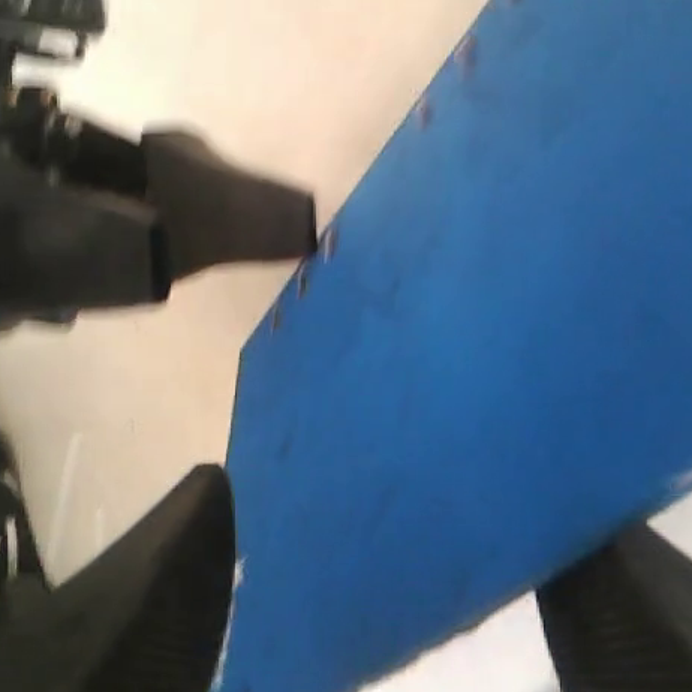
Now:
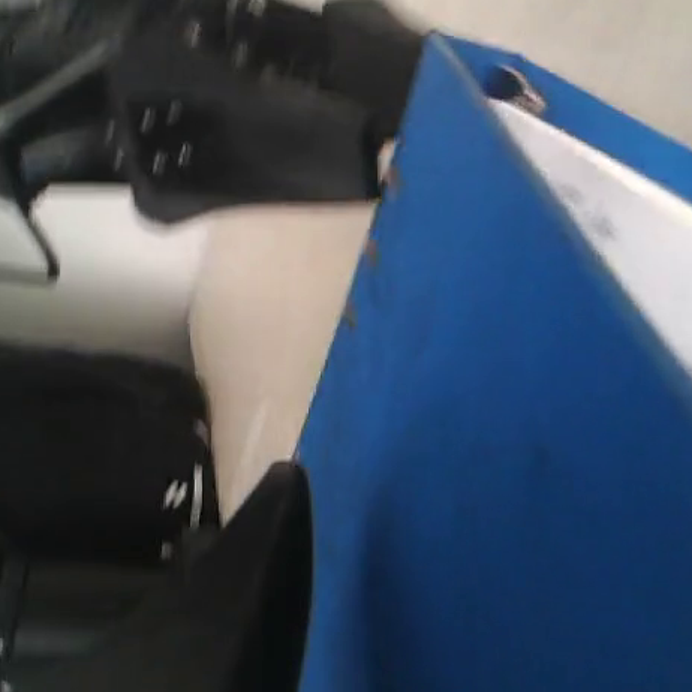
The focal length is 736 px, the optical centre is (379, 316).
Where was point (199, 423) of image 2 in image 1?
[6, 472]
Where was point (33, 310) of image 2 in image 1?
out of view
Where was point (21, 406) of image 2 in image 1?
out of view
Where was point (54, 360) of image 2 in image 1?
out of view
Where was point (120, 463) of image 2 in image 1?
out of view
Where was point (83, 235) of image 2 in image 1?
out of view
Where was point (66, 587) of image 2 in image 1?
out of view
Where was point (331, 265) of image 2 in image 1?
hidden
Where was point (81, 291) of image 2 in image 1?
out of view
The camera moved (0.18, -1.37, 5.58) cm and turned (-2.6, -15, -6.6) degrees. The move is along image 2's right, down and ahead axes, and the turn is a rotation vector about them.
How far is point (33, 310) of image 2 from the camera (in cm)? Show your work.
Match in image 1: out of view, so can't triangulate
Estimated depth ≈ 74.7 cm
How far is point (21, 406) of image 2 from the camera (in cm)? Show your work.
Match in image 1: out of view, so can't triangulate
Estimated depth ≈ 52.0 cm
